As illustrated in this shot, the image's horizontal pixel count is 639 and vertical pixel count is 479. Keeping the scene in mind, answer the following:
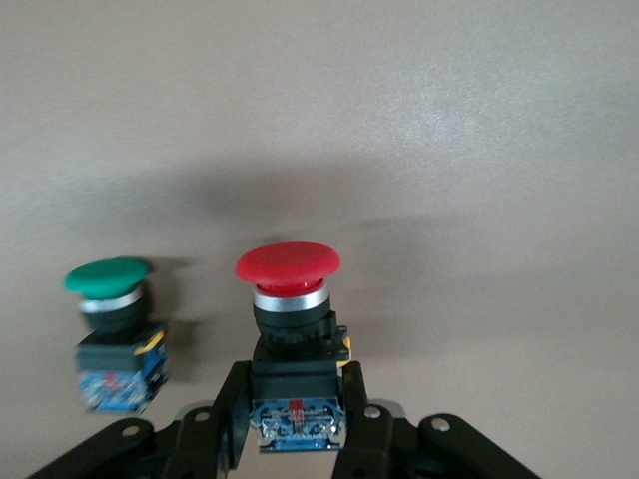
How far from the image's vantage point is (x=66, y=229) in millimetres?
216

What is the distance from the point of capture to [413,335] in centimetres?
21.6

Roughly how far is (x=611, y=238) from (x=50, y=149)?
0.30 metres

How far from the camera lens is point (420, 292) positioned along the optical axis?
210mm

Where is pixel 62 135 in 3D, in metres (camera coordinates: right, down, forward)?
(-0.138, -0.056, 0.204)

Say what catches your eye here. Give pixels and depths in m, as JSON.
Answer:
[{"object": "green-capped button", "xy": [110, 329], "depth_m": 0.199}, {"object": "red cap", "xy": [291, 267], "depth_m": 0.138}]

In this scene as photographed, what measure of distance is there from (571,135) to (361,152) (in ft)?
0.34

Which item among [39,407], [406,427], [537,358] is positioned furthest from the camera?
[39,407]

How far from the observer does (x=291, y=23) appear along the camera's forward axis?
0.18 metres

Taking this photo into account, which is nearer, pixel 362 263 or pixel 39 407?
pixel 362 263

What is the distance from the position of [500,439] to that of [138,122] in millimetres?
271

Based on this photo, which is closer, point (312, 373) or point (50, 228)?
point (312, 373)

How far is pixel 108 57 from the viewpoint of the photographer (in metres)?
0.19

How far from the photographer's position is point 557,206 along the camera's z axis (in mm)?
195

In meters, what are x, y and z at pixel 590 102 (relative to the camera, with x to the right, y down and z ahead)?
(0.129, -0.067, 0.183)

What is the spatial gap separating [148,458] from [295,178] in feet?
0.45

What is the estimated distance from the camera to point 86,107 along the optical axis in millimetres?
200

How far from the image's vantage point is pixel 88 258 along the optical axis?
8.62 inches
